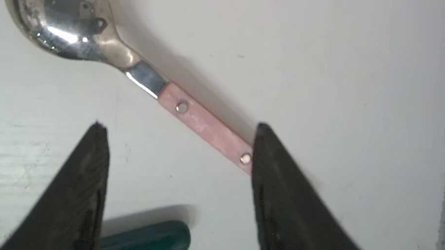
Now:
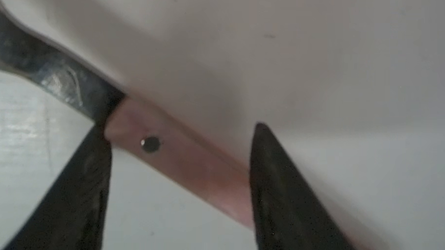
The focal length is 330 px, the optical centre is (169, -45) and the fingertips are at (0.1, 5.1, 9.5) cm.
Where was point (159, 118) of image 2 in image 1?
[186, 95]
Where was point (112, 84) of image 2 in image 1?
[162, 76]
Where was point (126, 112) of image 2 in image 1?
[169, 91]
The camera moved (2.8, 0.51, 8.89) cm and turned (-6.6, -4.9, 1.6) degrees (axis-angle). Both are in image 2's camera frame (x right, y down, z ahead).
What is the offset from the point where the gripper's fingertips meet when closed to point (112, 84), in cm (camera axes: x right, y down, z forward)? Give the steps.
Match in image 1: (162, 76)
Lens distortion: small
Corrected for the turn = (162, 76) rotated by (6.6, 4.9, -1.6) degrees = (193, 34)
Parallax in x = 193 - 112 = 81 px
Pixels from centre = 193 - 169 = 24 px
Depth = (focal length × move right - pixels from centre × move ahead) / parallax = (330 × 2.8 - 24 × 8.89) / 81 = (924 - 213.36) / 81 = 710.64 / 81 = 8.8 cm
Right of the camera ≈ -1.5 cm
Down from the camera ≈ 3.2 cm
From the fingertips = (right, down, depth) - fingertips = (-1.5, 3.2, 8.8) - (0.1, 5.1, 9.5) = (-1.6, -1.9, -0.7) cm
Between the fingers? no
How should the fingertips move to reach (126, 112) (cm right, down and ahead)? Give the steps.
Match in image 1: (169, 91)
Lens distortion: small
Corrected for the turn = (169, 91) rotated by (6.6, 4.9, -1.6) degrees = (200, 48)
Parallax in x = 200 - 126 = 74 px
Pixels from centre = 200 - 169 = 31 px
Depth = (focal length × move right - pixels from centre × move ahead) / parallax = (330 × 2.8 - 31 × 8.89) / 74 = (924 - 275.59) / 74 = 648.41 / 74 = 8.8 cm
Right of the camera ≈ -1.1 cm
Down from the camera ≈ 3.9 cm
From the fingertips = (right, down, depth) - fingertips = (-1.1, 3.9, 8.8) - (0.1, 5.1, 9.5) = (-1.2, -1.2, -0.7) cm
Between the fingers? maybe
